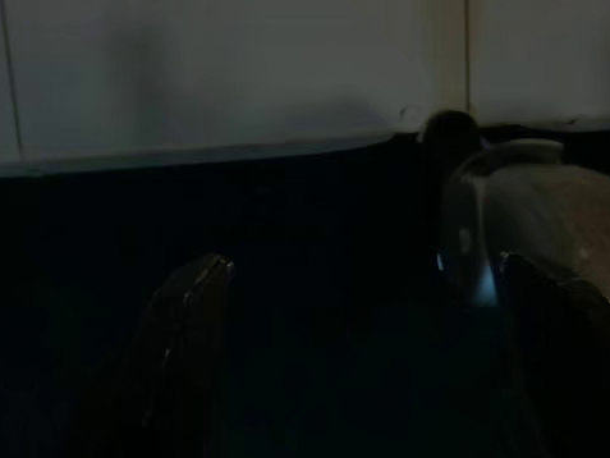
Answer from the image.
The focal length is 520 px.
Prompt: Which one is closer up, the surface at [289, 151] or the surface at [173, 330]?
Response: the surface at [173, 330]

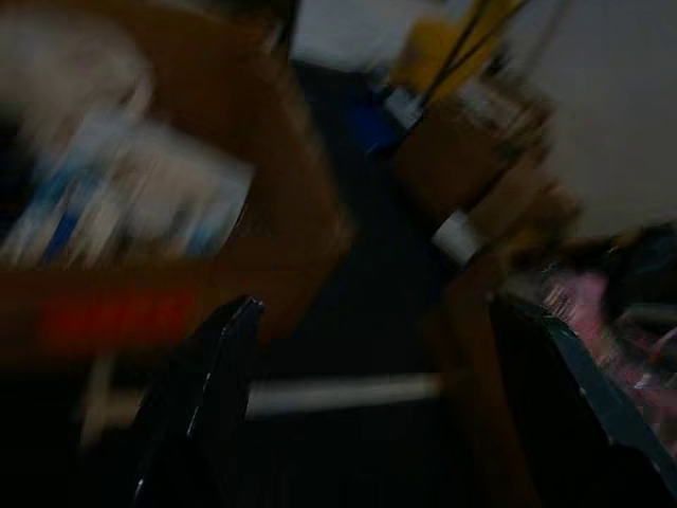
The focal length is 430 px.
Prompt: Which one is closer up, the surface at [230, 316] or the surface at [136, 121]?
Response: the surface at [230, 316]

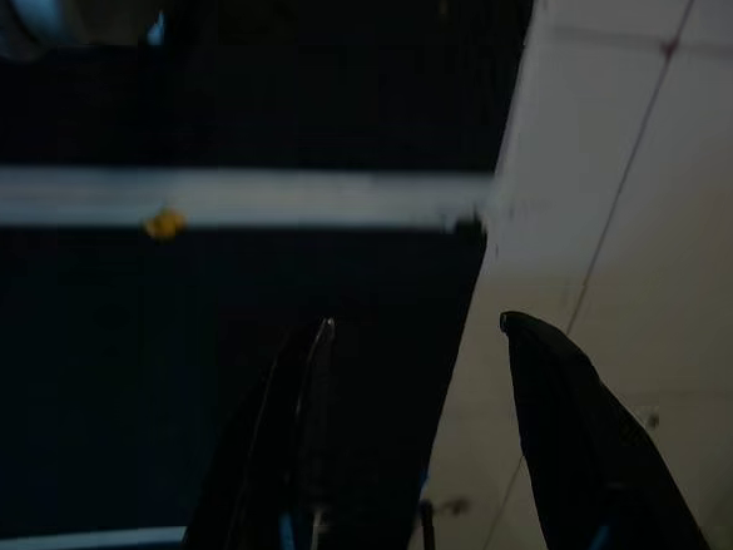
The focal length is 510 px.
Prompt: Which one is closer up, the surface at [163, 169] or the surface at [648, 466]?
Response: the surface at [648, 466]

